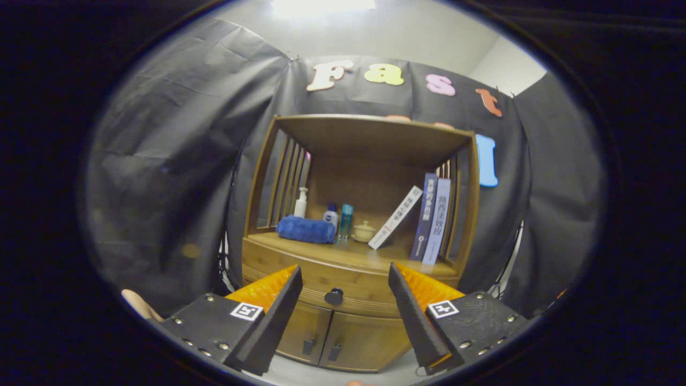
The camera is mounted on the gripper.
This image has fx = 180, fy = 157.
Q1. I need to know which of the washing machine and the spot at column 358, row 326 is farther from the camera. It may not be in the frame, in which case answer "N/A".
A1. N/A

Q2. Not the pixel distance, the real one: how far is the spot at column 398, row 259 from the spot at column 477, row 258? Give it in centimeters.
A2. 55.5

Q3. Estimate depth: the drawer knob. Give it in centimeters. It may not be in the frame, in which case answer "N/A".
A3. 30.0

